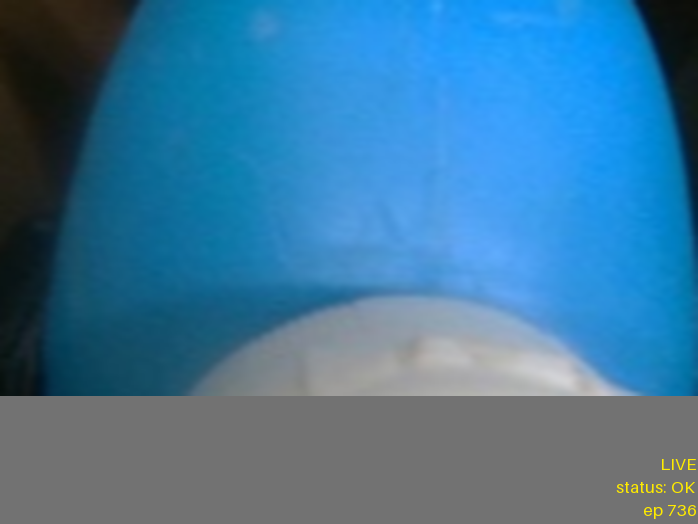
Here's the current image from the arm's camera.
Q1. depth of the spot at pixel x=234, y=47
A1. 67 mm

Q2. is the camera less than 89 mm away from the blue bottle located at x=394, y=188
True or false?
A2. True

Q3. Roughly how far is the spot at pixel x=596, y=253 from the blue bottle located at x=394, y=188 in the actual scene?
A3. 19 mm

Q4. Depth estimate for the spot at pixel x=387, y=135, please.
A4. 65 mm

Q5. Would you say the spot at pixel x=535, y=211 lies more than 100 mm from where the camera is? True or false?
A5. False

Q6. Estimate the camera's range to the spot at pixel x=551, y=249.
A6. 69 mm

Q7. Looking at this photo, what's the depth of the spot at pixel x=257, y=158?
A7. 65 mm

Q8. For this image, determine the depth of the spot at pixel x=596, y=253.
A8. 71 mm

